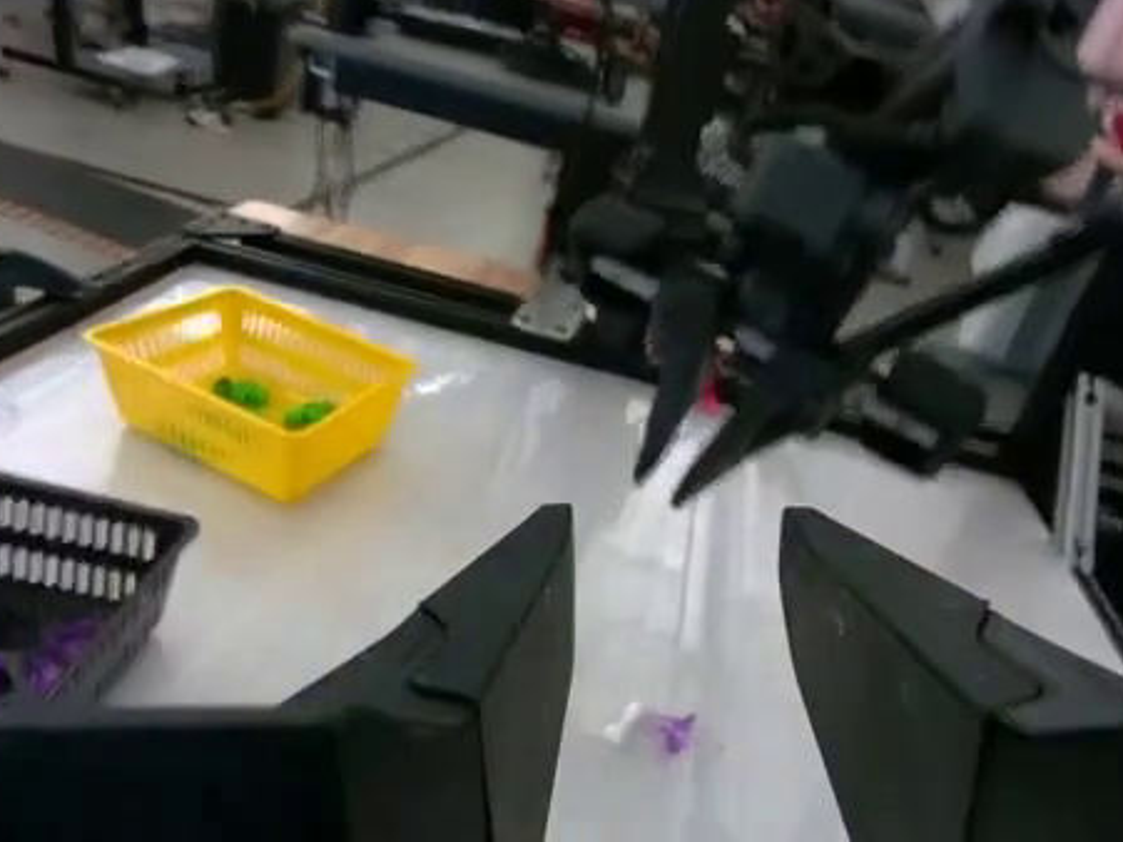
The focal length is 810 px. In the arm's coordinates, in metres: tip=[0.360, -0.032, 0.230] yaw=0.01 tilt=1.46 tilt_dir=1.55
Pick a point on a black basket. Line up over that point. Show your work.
Black basket: at (21, 556)
Where the gripper would land: below the image
Gap right in the image ≈ -0.220 m
Gap up in the image ≈ 0.189 m
Image right, in the arm's axes = (cos(yaw), sin(yaw)) = (cos(0.01), sin(0.01)) = (1.000, 0.010)
Image up, in the arm's axes = (-sin(yaw), cos(yaw)) = (-0.010, 1.000)
Move = gap right × image right + gap up × image up = -0.220 × (1.000, 0.010) + 0.189 × (-0.010, 1.000) = (-0.222, 0.187) m
Goal = tip + move = (0.360, -0.032) + (-0.222, 0.187) = (0.138, 0.155) m
Length of the move = √((-0.222)² + 0.187²) = 0.290 m
Lined up before moving (within 0.02 m)? 0.290 ≥ 0.02, so no
